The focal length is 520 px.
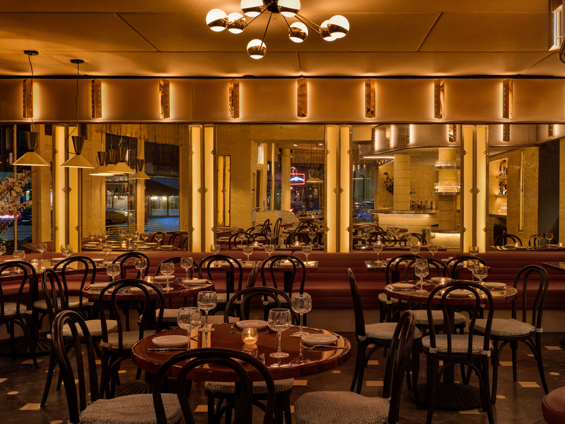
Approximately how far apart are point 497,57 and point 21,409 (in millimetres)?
6115

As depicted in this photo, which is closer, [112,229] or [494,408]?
[494,408]

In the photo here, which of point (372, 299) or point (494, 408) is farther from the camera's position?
point (372, 299)

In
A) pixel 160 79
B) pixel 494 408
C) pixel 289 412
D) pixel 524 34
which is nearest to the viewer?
pixel 289 412

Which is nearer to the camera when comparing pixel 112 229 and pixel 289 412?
pixel 289 412

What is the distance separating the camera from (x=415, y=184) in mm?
9994

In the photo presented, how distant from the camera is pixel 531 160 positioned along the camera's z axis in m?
10.1

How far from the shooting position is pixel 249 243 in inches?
334

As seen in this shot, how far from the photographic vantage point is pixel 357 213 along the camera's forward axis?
7.85 m

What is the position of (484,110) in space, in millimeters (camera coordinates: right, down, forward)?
(2900, -1453, 7175)

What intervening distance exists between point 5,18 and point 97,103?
2.44 metres

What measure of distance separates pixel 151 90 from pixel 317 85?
2.43 metres

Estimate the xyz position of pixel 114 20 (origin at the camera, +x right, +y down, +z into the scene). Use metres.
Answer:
(-1.67, -1.91, 5.30)

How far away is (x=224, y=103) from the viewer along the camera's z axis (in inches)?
299

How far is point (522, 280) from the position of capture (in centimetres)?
720

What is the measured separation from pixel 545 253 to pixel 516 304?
103 cm

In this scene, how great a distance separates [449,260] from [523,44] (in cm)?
259

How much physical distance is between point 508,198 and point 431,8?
26.2 feet

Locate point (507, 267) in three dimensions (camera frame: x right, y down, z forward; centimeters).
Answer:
(312, 77, 691)

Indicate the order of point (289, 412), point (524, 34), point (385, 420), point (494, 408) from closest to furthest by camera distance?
point (385, 420)
point (289, 412)
point (494, 408)
point (524, 34)

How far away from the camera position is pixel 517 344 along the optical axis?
449 centimetres

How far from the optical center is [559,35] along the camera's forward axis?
3.66 m

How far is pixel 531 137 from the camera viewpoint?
9.24m
